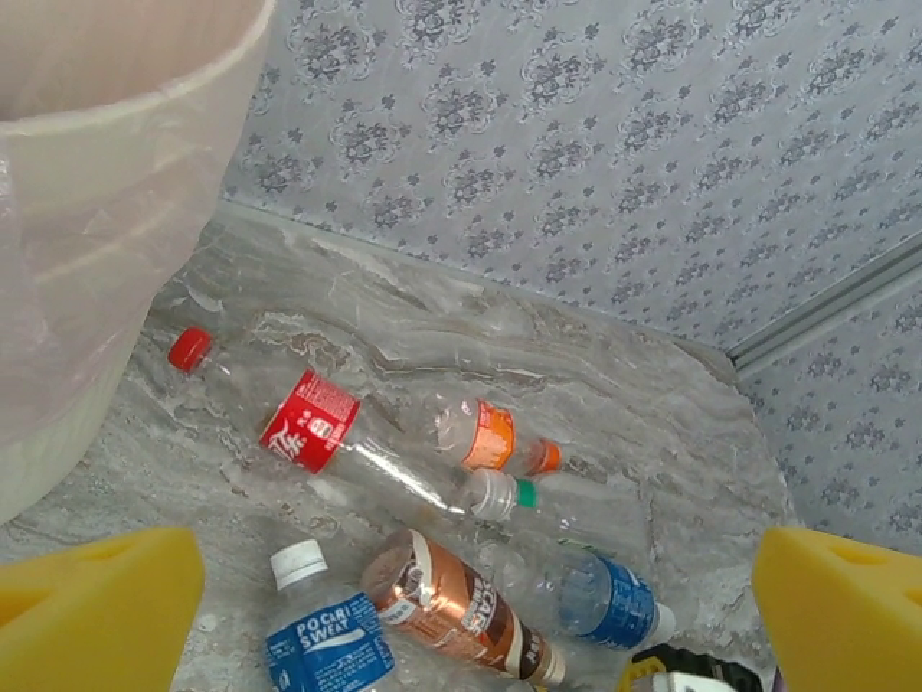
**Question:** After rotating the image 360 degrees, does the copper-label bottle at x=454, y=606 appear to the left of the red-label bottle at x=310, y=421?
**Answer:** No

**Question:** Using screen coordinates where y increases downward, is the dy needed to move a cursor from the red-label bottle at x=310, y=421 to the Pocari Sweat bottle at x=329, y=642 negative or positive?
**Answer:** Positive

**Question:** Which direction word would mislead someone about where the red-label bottle at x=310, y=421 is relative to the copper-label bottle at x=454, y=606, left or right?
**Answer:** Right

**Question:** With pixel rows counted downward from the top edge, which has the larger row number, the Pocari Sweat bottle at x=329, y=642 or the red-label bottle at x=310, y=421?
**Answer:** The Pocari Sweat bottle

**Question:** Viewing the camera frame correctly, on which side of the gripper is the Pocari Sweat bottle at x=329, y=642, right or left?
**Answer:** Left

